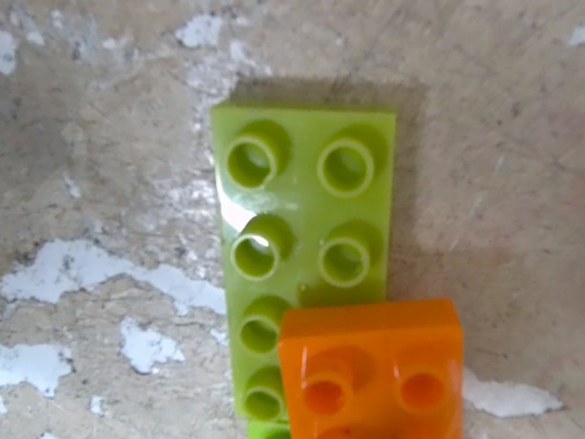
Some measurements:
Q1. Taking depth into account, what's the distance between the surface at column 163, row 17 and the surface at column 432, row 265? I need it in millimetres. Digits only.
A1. 67

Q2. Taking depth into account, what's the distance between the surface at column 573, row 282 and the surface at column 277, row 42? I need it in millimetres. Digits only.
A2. 72

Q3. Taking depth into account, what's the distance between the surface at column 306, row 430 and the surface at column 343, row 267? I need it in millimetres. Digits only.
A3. 29

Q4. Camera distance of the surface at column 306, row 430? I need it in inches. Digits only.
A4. 3.5

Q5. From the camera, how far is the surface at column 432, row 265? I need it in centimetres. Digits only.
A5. 9.7

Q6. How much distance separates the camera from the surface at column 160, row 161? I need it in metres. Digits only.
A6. 0.100

